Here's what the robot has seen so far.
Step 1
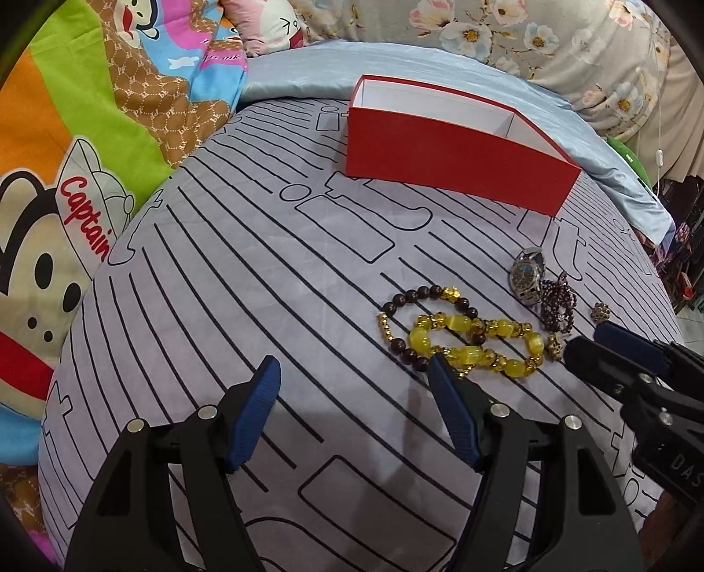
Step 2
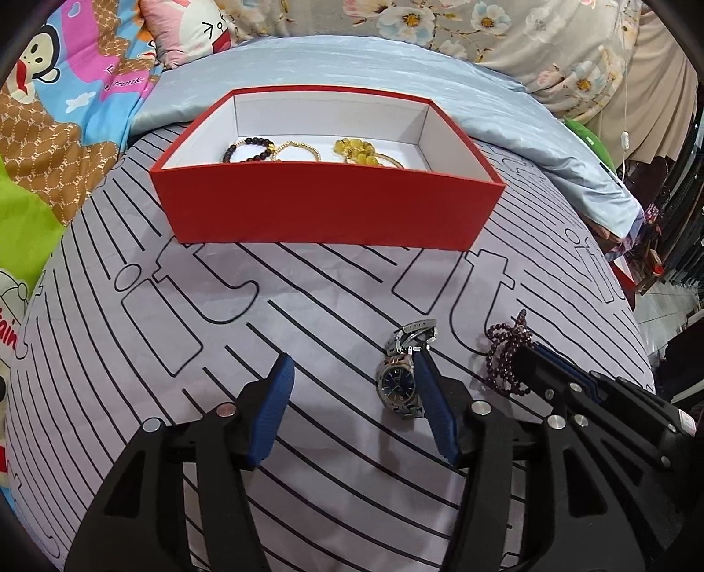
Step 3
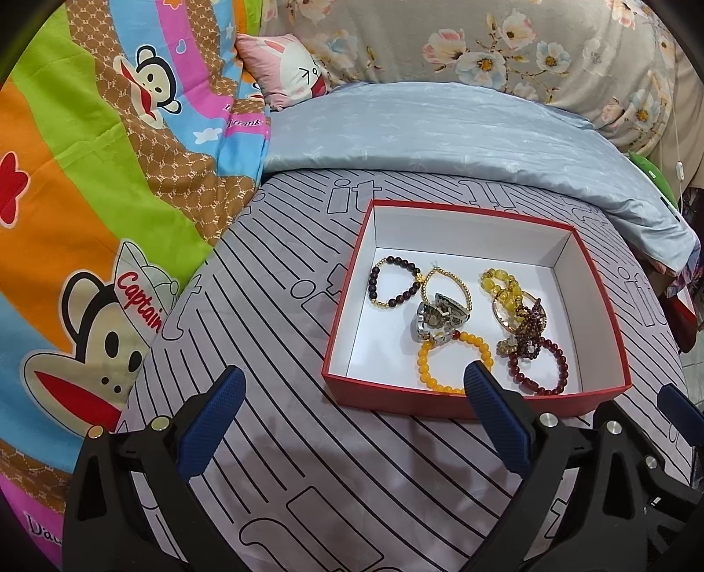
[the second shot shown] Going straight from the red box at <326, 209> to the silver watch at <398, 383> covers 4.2 inches.
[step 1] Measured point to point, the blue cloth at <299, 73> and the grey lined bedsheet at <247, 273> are 17.4 inches apart.
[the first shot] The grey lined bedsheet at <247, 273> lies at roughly 6.3 inches from the camera.
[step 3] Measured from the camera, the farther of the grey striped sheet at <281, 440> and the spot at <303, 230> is the spot at <303, 230>.
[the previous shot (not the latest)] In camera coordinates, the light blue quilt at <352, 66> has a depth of 16.9 inches.
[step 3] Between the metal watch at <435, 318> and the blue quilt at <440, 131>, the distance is 18.3 inches.
